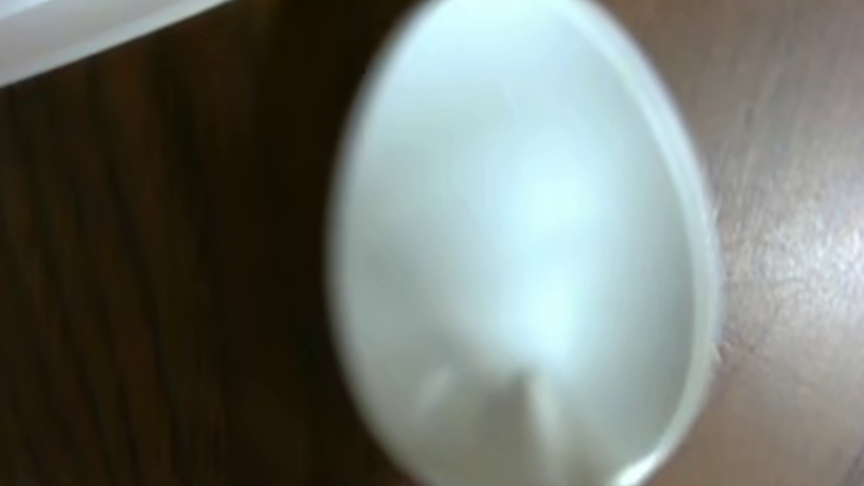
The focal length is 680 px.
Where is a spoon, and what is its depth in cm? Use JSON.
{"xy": [526, 289], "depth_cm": 7.5}
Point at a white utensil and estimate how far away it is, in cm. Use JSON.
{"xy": [11, 5], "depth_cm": 6.2}
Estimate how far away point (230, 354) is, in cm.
8.2
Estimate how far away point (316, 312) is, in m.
0.079
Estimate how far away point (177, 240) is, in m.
0.075
